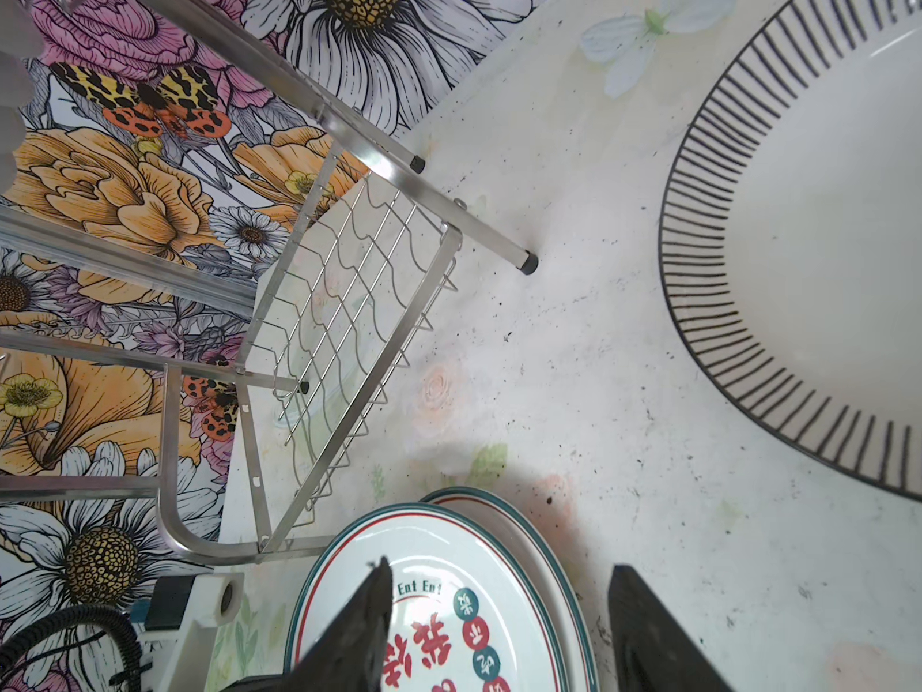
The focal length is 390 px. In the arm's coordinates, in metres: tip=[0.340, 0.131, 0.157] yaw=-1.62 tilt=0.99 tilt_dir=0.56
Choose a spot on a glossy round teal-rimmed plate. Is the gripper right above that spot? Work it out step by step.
Glossy round teal-rimmed plate: at (471, 628)
Going straight down, the gripper lands at: (681, 534)
Error right in the image: about -0.129 m
Error up in the image: about -0.058 m
Image right, in the arm's axes = (cos(yaw), sin(yaw)) = (cos(-1.62), sin(-1.62)) = (-0.049, -0.999)
Image up, in the arm's axes = (-sin(yaw), cos(yaw)) = (0.999, -0.049)
Move = error right * image right + error up * image up = -0.129 * (-0.049, -0.999) + (-0.058) * (0.999, -0.049) = (-0.052, 0.132) m
Goal = tip + move = (0.340, 0.131) + (-0.052, 0.132) = (0.288, 0.263) m
Distance to move = sqrt((-0.052)^2 + 0.132^2) = 0.142 m
Lined up (within 0.02 m)? 0.142 >= 0.02, so no
